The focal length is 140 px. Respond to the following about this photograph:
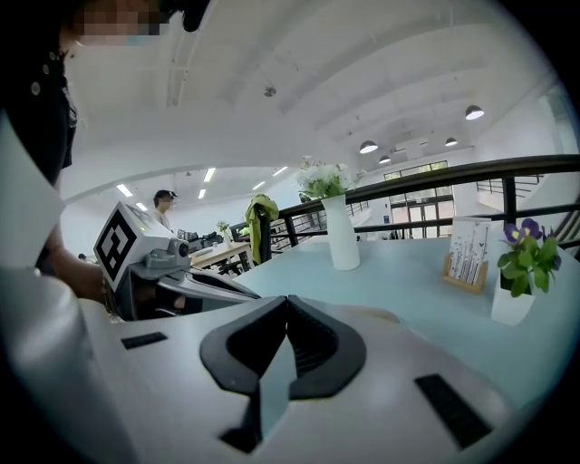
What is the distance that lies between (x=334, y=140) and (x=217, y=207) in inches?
187.24

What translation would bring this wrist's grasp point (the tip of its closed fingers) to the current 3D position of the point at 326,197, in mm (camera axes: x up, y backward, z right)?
(145, -285, 117)

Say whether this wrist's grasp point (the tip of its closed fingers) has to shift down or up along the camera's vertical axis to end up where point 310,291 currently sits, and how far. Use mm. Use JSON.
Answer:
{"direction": "down", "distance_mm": 121}

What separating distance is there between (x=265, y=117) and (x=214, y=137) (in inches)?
52.10

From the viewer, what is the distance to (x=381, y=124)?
10.394 ft

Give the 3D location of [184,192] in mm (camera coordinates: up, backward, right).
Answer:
(1204, -3900, -3550)

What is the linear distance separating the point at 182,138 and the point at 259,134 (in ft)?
5.37

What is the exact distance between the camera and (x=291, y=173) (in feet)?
18.33

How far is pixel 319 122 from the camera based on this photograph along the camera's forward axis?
3.35 meters

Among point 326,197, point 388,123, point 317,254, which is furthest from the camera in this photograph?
point 388,123

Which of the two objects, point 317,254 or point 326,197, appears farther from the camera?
point 317,254

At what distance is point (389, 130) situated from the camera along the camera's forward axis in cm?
327.6

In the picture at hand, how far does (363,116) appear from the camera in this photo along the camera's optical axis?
3007 mm

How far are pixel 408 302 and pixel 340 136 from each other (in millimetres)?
4929

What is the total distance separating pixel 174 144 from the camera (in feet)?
5.84

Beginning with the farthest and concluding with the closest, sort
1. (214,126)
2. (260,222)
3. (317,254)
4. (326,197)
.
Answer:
(214,126)
(260,222)
(317,254)
(326,197)

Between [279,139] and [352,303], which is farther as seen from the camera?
[279,139]

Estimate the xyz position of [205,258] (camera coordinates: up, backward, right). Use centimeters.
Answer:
(-33.8, -135.4, -92.6)

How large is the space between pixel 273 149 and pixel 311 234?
291.7cm

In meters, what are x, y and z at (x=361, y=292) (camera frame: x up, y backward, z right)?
(-0.154, -0.288, 0.172)

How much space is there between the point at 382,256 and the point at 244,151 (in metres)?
3.18

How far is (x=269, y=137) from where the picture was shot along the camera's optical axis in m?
2.93

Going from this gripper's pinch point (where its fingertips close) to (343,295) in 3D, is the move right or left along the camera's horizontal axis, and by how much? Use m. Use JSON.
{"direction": "right", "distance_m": 0.138}

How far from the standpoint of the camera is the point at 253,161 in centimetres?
291.5

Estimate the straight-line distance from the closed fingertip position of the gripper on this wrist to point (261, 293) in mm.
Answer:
342

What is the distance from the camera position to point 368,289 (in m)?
0.29
